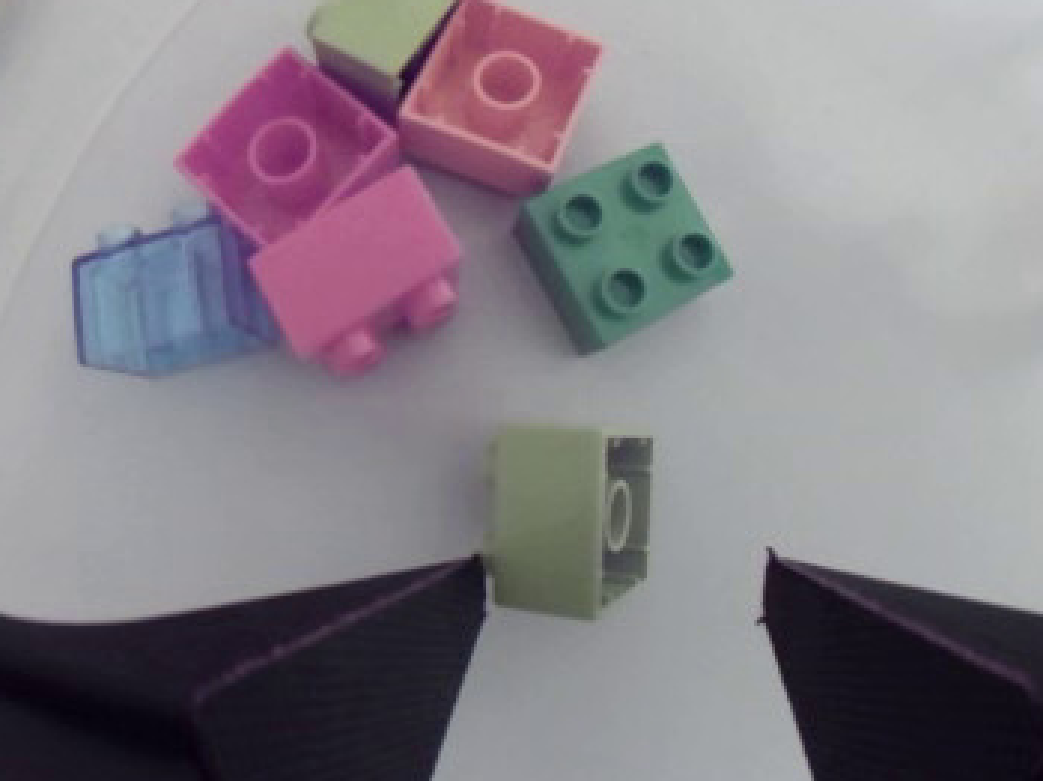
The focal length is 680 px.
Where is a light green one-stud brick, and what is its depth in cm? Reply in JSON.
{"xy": [567, 552], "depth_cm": 11.0}
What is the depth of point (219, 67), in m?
0.119
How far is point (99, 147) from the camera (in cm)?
11.1
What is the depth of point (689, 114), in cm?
15.1
